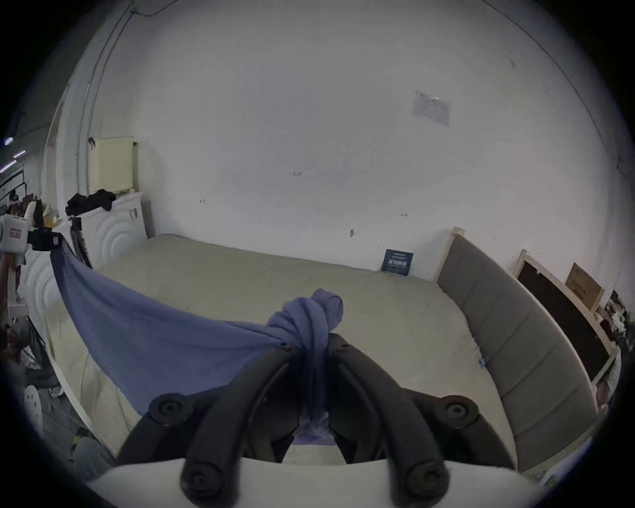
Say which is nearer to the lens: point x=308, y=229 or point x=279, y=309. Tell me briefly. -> Of point x=308, y=229 and point x=279, y=309, nearest the camera position is point x=279, y=309.
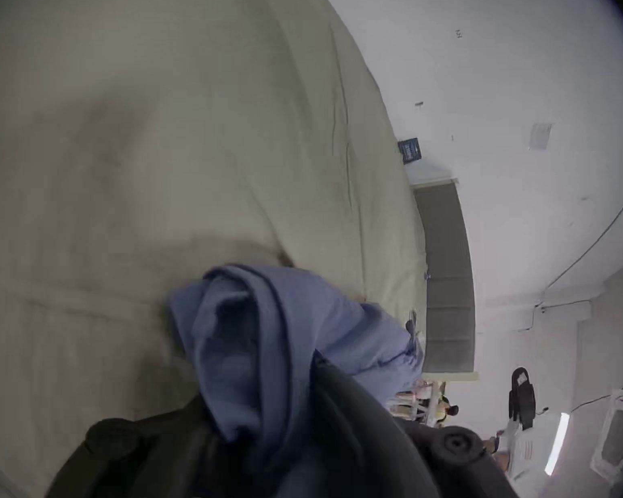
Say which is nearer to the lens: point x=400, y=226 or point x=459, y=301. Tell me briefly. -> Of point x=400, y=226 and point x=459, y=301, nearest the camera position is point x=400, y=226.
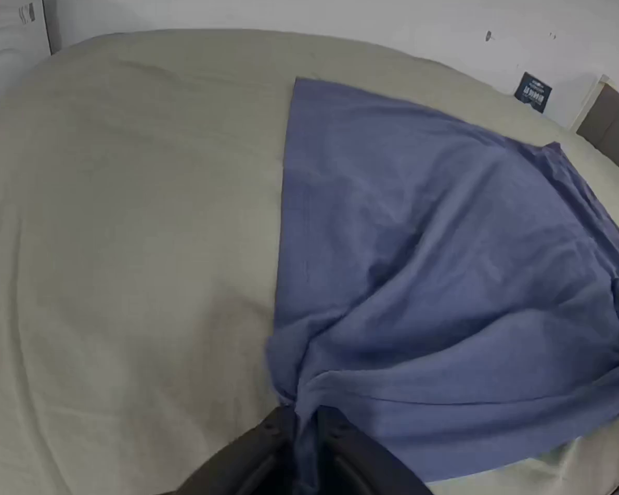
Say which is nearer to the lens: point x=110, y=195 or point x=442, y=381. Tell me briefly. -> Of point x=110, y=195 and point x=442, y=381, nearest the camera position is point x=442, y=381.
